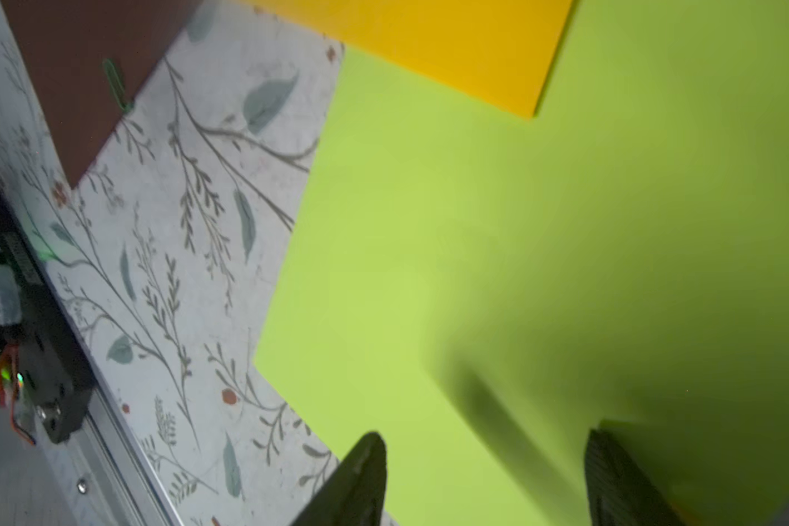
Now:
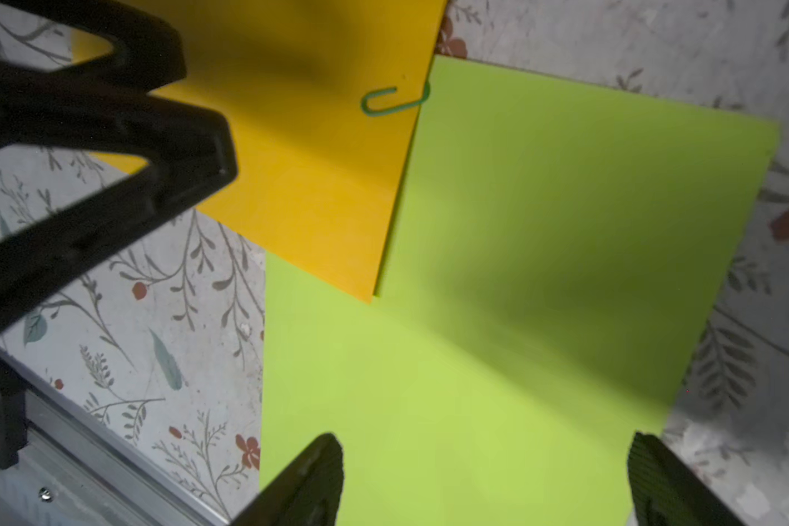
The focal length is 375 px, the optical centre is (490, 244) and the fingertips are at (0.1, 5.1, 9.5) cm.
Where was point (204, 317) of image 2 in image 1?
[284, 463]
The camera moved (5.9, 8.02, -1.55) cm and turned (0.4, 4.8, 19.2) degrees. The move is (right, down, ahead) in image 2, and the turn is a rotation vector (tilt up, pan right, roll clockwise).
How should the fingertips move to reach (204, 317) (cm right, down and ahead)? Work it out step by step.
In image 1: (284, 463)
Lens distortion: small
Without the rotation = (284, 463) rotated by (-0.4, -4.8, -19.2) degrees = (331, 540)
Disparity in y = 540 − 317 = 223 px
Pixels from centre = 540 − 244 = 296 px
Depth = (focal length × move down − pixels from centre × move ahead) ÷ disparity = (375 × 8.02 − 296 × (-1.55)) ÷ 223 = (3007.5 − (-458.8)) ÷ 223 = 3466.3 ÷ 223 = 15.5 cm
Right of the camera = (x − centre x) × depth ÷ focal length = (204 − 490) × 15.5 ÷ 375 = -11.8 cm
Down from the camera = (y − centre y) × depth ÷ focal length = (317 − 244) × 15.5 ÷ 375 = 3.0 cm
From the fingertips = (right, down, depth) − fingertips = (-11.8, 3.0, 15.5) − (0.1, 5.1, 9.5) = (-11.9, -2.1, 6.0) cm
Would closing now pinch that exact spot? no
